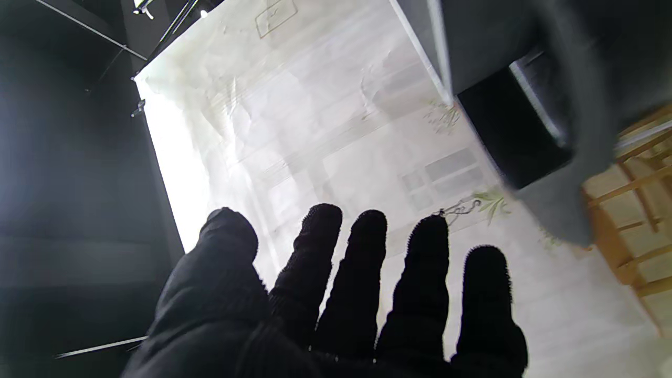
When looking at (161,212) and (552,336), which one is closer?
(552,336)

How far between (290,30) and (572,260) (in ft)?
2.719

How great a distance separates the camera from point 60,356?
1666 mm

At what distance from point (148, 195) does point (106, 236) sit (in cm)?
46.7

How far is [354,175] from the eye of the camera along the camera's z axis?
64.1 centimetres

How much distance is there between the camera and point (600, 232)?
0.513 meters

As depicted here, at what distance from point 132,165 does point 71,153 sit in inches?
17.10

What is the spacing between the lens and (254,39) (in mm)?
822

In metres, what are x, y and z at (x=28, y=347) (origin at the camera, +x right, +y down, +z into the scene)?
(-1.695, 0.824, 1.570)

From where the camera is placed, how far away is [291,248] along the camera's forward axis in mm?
693

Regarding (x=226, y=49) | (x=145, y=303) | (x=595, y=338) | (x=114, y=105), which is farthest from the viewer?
(x=114, y=105)

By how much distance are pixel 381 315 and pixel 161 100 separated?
98.2cm

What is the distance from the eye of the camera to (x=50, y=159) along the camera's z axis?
2219 millimetres

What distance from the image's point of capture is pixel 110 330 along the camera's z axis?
1.920 meters

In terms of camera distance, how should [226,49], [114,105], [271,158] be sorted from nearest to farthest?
[271,158], [226,49], [114,105]

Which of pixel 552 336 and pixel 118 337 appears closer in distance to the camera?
pixel 552 336

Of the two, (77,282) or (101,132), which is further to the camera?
(101,132)

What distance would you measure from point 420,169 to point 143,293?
93.81 inches

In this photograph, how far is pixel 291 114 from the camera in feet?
2.383

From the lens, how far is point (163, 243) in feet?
8.075

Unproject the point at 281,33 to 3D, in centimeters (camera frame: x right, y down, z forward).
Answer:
(-13.4, -45.9, 78.5)

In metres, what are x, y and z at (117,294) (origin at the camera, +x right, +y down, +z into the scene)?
(-1.523, 0.671, 2.037)

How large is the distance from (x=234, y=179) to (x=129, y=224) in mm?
2191
